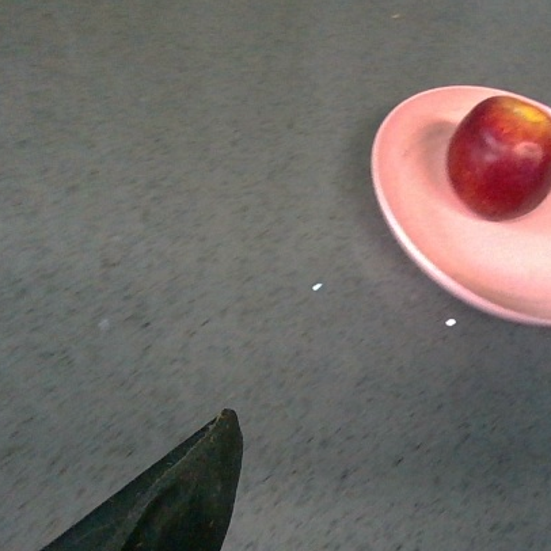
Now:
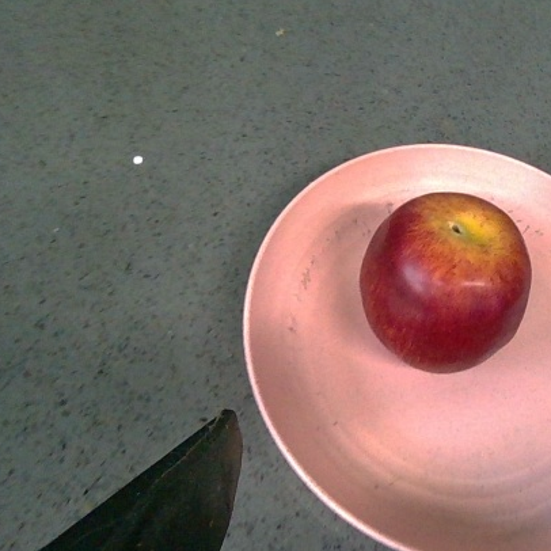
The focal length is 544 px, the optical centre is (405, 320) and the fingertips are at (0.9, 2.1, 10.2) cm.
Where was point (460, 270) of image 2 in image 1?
[519, 132]
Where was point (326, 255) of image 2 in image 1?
[420, 145]
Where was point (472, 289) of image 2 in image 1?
[526, 145]
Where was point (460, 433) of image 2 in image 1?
[501, 261]
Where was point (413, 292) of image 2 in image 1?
[488, 143]
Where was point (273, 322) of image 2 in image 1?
[386, 168]
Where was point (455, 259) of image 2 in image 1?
[517, 125]
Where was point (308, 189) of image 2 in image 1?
[413, 98]
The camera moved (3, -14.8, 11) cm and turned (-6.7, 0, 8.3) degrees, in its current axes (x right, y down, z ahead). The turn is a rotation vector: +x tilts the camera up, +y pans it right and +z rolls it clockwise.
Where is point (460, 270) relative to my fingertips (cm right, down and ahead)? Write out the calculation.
In image 1: (519, 132)
Lens distortion: small
Corrected for the turn = (519, 132) rotated by (6.7, 0, -8.3) degrees = (490, 42)
Disparity in y = 42 - 270 = -228 px
Pixels from centre = 42 - 320 = -278 px
Depth = (focal length · move down - pixels from centre · move ahead) / disparity = (544 · (-14.8) - (-278) · 11) / (-228) = (-8051.2 - (-3058)) / (-228) = -4993.2 / (-228) = 21.9 cm
Right of the camera = (x - centre x) · depth / focal length = (460 - 405) · 21.9 / 544 = 2.2 cm
Down from the camera = (y - centre y) · depth / focal length = (270 - 320) · 21.9 / 544 = -2.0 cm
From the fingertips = (right, down, depth) - fingertips = (2.2, -2.0, 21.9) - (0.9, 2.1, 10.2) = (1.3, -4.1, 11.7) cm
If I closed now, would that point be between the fingertips? no
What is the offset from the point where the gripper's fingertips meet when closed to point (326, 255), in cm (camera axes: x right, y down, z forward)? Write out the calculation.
In image 1: (420, 145)
Lens distortion: small
Corrected for the turn = (420, 145) rotated by (6.7, 0, -8.3) degrees = (389, 72)
Disparity in y = 72 - 255 = -183 px
Pixels from centre = 72 - 320 = -248 px
Depth = (focal length · move down - pixels from centre · move ahead) / disparity = (544 · (-14.8) - (-248) · 11) / (-183) = (-8051.2 - (-2728)) / (-183) = -5323.2 / (-183) = 29.1 cm
Right of the camera = (x - centre x) · depth / focal length = (326 - 405) · 29.1 / 544 = -4.2 cm
Down from the camera = (y - centre y) · depth / focal length = (255 - 320) · 29.1 / 544 = -3.5 cm
From the fingertips = (right, down, depth) - fingertips = (-4.2, -3.5, 29.1) - (0.9, 2.1, 10.2) = (-5.1, -5.6, 18.9) cm
If I closed now, would that point be between the fingertips? no
